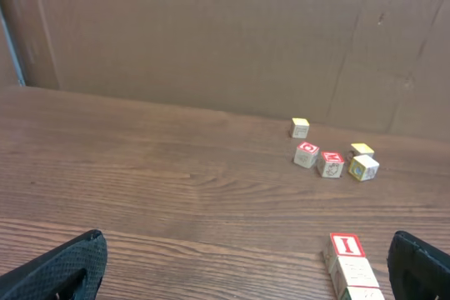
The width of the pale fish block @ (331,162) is 39mm.
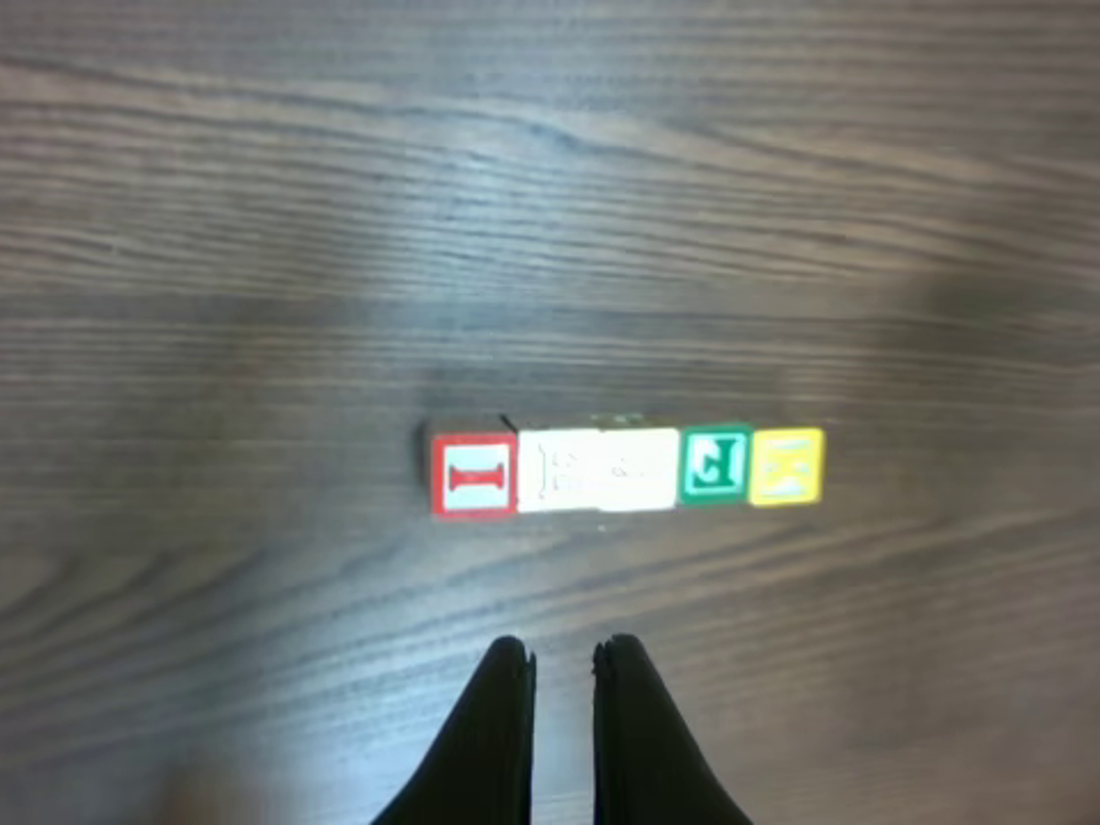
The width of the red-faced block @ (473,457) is 29mm.
